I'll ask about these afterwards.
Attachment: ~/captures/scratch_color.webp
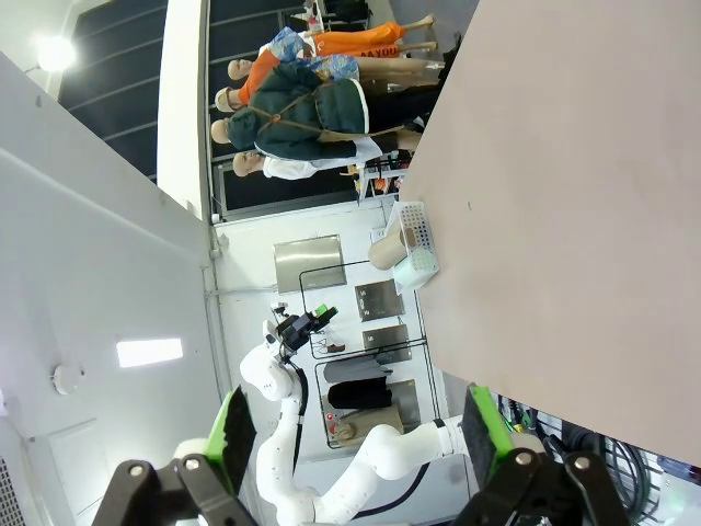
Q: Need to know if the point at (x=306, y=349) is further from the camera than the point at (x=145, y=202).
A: yep
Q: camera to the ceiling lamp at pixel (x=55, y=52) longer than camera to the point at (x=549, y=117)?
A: yep
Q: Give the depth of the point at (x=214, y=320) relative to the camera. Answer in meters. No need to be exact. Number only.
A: 3.8
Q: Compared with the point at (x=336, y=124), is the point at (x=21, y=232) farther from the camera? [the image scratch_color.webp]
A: nope
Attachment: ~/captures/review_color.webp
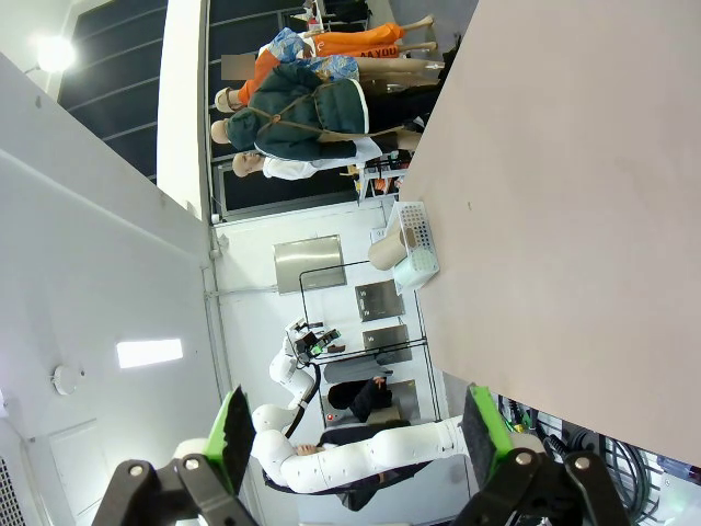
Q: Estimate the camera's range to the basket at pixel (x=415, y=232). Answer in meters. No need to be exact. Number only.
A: 0.9
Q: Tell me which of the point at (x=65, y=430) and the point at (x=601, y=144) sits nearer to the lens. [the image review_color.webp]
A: point at (x=601, y=144)
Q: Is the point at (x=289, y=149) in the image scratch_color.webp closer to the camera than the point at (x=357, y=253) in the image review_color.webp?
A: yep
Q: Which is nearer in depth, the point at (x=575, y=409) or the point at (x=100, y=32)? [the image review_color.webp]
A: point at (x=575, y=409)
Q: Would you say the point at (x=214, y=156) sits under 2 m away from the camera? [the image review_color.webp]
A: nope
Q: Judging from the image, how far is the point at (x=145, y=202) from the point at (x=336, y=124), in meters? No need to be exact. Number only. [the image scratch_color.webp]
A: 1.6
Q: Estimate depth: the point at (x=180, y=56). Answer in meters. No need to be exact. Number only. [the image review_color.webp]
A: 3.6
